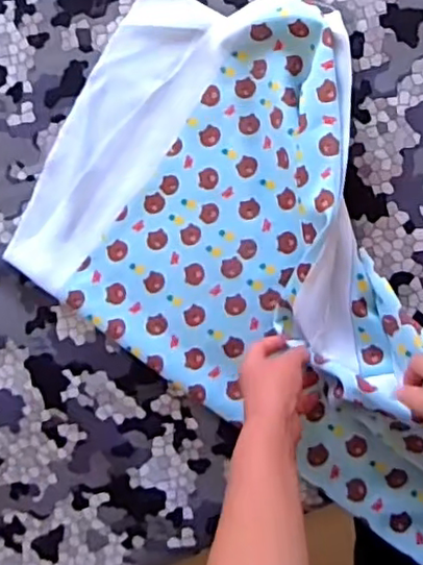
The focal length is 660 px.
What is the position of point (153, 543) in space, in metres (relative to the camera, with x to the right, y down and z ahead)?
(-0.057, 0.273, 0.760)

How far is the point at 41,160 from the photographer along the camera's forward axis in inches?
28.22

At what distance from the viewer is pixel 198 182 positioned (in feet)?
2.22

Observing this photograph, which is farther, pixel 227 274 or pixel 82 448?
pixel 82 448

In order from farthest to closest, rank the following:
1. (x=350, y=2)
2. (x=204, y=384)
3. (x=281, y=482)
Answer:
1. (x=204, y=384)
2. (x=350, y=2)
3. (x=281, y=482)

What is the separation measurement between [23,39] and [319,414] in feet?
1.66

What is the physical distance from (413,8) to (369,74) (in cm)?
7.8

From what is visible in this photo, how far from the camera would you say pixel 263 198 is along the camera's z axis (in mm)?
661

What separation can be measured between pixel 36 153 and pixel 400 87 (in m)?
0.39

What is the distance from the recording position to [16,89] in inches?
28.14

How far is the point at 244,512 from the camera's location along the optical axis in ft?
1.57

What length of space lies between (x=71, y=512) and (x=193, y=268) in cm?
30.0

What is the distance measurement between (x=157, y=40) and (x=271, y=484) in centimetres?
44.6

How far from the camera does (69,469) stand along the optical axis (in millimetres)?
763

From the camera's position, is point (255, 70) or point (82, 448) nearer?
point (255, 70)

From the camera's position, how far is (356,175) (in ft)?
2.10

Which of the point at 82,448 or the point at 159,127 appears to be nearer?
the point at 159,127

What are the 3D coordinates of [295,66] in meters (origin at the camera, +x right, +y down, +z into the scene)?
(0.084, -0.217, 0.628)

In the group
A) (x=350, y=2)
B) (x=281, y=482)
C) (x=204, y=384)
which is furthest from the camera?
(x=204, y=384)

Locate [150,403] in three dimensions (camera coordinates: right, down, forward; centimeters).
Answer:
(-6.1, 12.4, 73.3)

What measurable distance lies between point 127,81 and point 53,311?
0.26m

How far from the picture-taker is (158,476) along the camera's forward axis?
740 mm

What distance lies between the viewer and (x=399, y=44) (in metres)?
0.62
